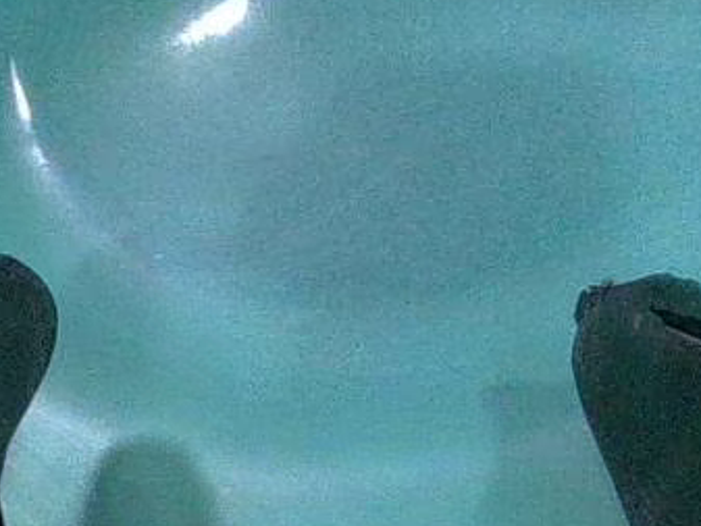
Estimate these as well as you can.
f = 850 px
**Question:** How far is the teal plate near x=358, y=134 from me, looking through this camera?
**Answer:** 5.4 in

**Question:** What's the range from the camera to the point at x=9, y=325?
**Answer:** 3.4 in

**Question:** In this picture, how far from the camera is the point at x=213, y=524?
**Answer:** 4.5 in

